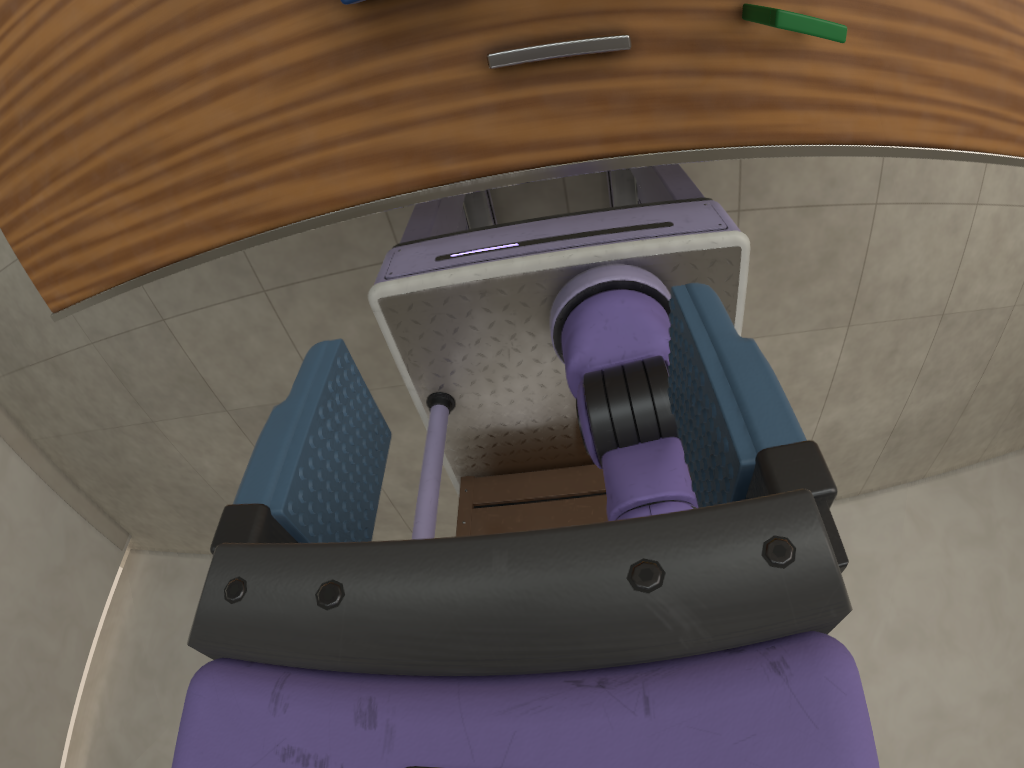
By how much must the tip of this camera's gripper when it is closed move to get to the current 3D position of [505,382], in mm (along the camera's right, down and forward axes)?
(-11, 2, 720)

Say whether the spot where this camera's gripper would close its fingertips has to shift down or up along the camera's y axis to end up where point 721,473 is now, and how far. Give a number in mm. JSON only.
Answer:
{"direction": "down", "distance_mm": 21}

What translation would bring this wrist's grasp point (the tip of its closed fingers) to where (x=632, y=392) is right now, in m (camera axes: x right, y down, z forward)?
(0.133, 0.014, 0.425)

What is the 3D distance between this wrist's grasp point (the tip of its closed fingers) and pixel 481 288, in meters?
0.607

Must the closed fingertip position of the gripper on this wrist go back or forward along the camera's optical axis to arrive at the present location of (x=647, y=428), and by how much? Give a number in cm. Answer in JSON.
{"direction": "forward", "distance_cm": 41.6}

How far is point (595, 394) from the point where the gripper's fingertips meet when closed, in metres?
0.449

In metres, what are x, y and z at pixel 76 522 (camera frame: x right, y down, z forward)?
(-3.481, 1.107, 2.924)

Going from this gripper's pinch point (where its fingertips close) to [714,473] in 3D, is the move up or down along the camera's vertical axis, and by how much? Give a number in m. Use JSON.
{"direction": "down", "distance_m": 0.022}

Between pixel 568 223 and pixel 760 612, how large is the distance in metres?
0.750

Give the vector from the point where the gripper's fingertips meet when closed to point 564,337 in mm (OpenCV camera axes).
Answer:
(71, -60, 563)

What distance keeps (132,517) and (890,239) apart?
16.958 feet

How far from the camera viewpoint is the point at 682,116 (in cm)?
59.9

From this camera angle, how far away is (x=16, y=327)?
6.215 ft

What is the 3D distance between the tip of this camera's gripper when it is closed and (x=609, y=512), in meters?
0.422

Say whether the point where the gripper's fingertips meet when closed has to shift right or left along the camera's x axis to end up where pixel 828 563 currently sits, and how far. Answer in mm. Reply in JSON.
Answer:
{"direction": "right", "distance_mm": 40}

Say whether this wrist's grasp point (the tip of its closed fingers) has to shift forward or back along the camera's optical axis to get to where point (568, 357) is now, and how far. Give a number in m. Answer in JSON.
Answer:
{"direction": "forward", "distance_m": 0.531}

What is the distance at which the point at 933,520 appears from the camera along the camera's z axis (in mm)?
2566

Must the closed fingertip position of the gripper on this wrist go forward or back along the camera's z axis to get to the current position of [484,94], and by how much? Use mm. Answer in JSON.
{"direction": "forward", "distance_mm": 458}

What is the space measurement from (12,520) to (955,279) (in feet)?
19.178

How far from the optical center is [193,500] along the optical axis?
2964mm
